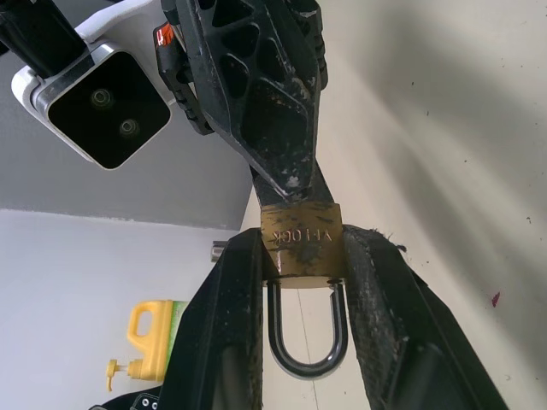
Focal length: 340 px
distance camera pixel (396, 136)
No need to be exact. -> 234 millimeters.
distance camera pixel (520, 230)
No need to be exact. -> 139 millimeters.
distance camera pixel (407, 200)
No need to be exact. -> 215 millimeters.
distance camera pixel (228, 120)
No need to be exact. -> 78 millimeters.
distance camera the brass padlock seen at (302, 242)
No need to be exact. -> 89 millimeters.
distance camera pixel (345, 288)
No need to be exact. -> 93 millimeters.
